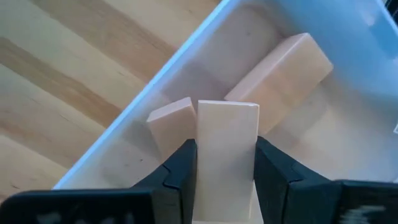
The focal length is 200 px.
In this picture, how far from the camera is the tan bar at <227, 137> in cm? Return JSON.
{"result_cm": 9.5}
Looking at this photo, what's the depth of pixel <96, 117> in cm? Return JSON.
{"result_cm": 14.6}
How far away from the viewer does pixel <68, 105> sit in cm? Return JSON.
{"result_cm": 14.2}
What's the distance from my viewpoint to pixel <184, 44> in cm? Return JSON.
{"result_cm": 13.9}
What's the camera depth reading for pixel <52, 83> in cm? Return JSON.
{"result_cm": 13.7}
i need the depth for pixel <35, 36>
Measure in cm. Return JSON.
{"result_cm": 12.9}
